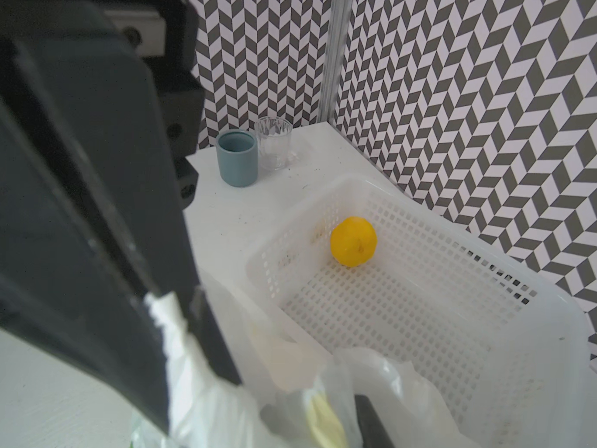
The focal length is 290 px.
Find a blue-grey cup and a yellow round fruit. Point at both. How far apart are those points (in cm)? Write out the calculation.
Blue-grey cup: at (236, 158), depth: about 54.4 cm
Yellow round fruit: at (353, 241), depth: about 44.7 cm
Offset in the image plane: about 24.3 cm
Depth offset = 54.4 - 44.7 = 9.7 cm
Straight-line distance = sqrt(offset in the image plane^2 + depth offset^2) = sqrt(24.3^2 + 9.7^2) = 26.2 cm
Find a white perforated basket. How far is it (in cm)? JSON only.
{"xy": [419, 317], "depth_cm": 45.2}
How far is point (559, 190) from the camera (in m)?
0.39
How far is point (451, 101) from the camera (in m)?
0.48
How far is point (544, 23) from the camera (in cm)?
35.9
